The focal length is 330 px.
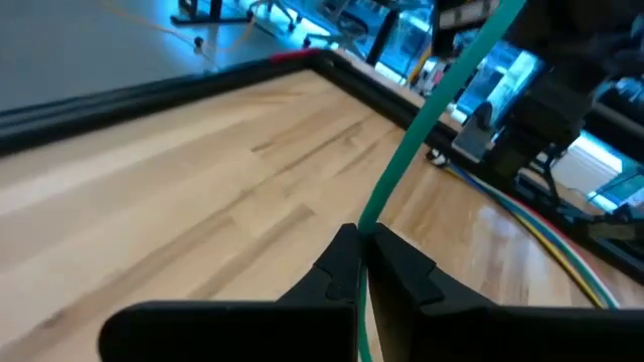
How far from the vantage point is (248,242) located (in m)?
0.279

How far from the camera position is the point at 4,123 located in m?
0.255

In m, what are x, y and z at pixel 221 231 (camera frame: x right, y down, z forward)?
(-0.088, 0.041, 0.278)

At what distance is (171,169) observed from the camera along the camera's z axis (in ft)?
1.005

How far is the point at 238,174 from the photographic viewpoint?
33.4 cm

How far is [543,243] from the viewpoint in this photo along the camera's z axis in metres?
0.443

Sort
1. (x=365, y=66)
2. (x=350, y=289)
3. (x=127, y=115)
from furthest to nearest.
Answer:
(x=365, y=66), (x=127, y=115), (x=350, y=289)

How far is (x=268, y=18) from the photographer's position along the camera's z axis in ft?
10.404

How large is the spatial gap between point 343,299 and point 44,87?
1968 mm

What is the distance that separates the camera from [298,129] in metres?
0.433

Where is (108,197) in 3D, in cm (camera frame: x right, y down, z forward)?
(-17.6, 1.1, 26.2)

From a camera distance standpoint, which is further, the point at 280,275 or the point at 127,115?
the point at 127,115

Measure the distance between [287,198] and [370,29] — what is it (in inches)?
110.02

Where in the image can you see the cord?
(374,215)

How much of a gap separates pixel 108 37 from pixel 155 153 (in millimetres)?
2188

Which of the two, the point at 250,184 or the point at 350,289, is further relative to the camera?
the point at 250,184

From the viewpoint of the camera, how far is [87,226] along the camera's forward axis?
0.239 meters

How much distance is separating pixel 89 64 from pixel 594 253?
7.180 ft
